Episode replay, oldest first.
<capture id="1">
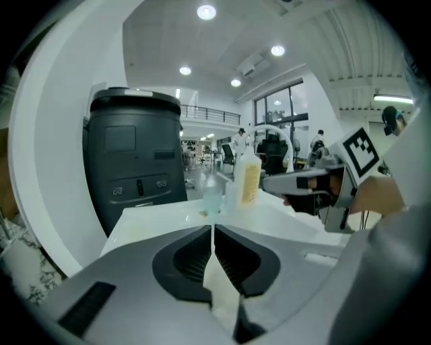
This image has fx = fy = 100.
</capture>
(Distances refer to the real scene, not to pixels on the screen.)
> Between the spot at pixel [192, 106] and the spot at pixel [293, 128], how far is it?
5.08 m
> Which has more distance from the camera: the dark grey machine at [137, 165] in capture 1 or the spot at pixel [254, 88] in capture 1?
the spot at pixel [254, 88] in capture 1
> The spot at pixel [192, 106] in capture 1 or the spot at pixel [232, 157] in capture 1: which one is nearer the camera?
the spot at pixel [232, 157] in capture 1
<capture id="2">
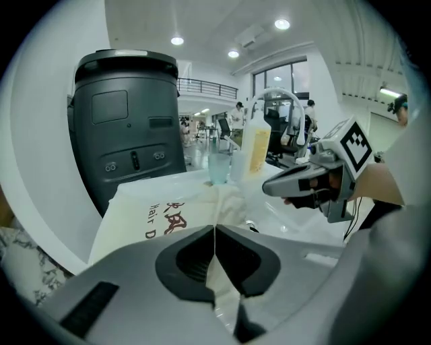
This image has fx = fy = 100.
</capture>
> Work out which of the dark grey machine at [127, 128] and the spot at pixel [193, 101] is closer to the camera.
the dark grey machine at [127, 128]
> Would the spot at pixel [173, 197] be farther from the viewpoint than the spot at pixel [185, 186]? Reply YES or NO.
NO
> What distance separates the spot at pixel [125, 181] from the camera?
0.38 m
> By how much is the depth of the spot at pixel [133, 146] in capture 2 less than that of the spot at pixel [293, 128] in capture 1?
3.29 m
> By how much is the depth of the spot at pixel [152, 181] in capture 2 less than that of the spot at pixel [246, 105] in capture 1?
5.04 m
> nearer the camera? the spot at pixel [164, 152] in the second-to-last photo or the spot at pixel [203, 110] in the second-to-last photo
the spot at pixel [164, 152] in the second-to-last photo
